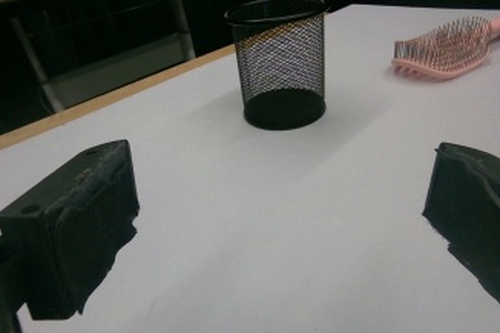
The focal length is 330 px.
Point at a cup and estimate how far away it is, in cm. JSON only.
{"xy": [282, 60], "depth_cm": 27.5}
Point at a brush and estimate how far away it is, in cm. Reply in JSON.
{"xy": [457, 43], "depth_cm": 37.4}
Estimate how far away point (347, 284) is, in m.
0.175
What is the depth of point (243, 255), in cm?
19.9
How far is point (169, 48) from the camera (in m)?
1.837
